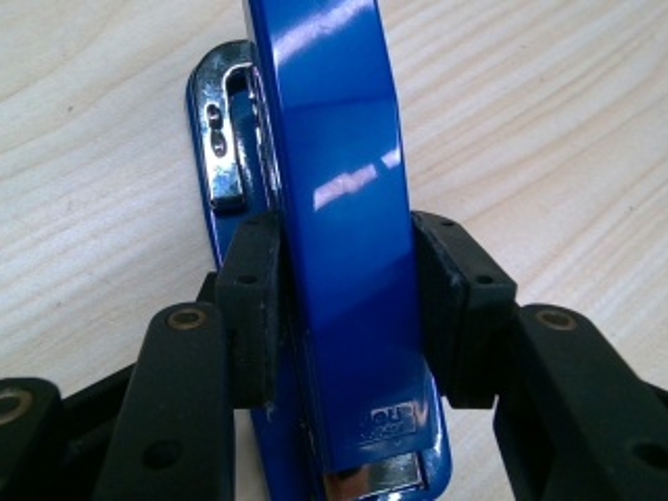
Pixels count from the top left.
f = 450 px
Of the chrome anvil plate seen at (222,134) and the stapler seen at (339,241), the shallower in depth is the stapler.
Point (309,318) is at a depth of 8.6 cm.
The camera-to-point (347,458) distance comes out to 9.0 cm.
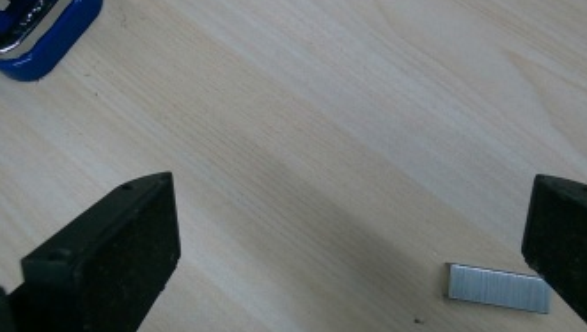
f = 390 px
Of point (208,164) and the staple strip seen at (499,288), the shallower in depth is the staple strip seen at (499,288).
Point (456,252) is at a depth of 14.4 cm.
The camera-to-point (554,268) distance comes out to 8.1 cm.
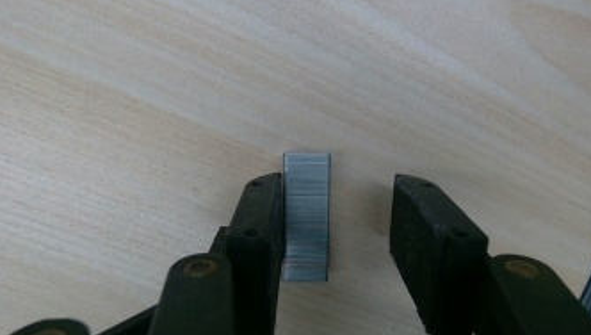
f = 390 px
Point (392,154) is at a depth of 11.1 cm.
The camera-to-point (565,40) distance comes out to 11.0 cm.
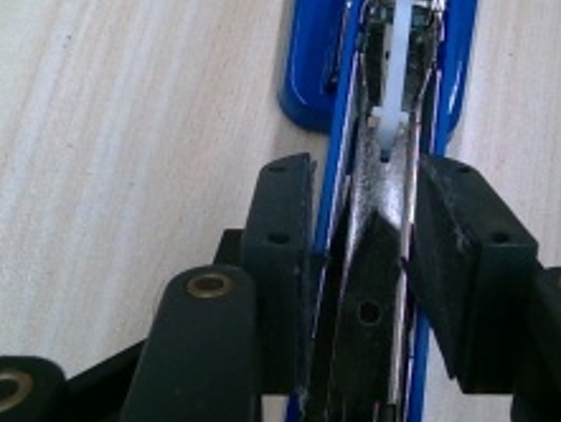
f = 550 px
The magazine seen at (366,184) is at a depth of 10.0 cm.
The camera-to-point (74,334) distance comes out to 13.4 cm.
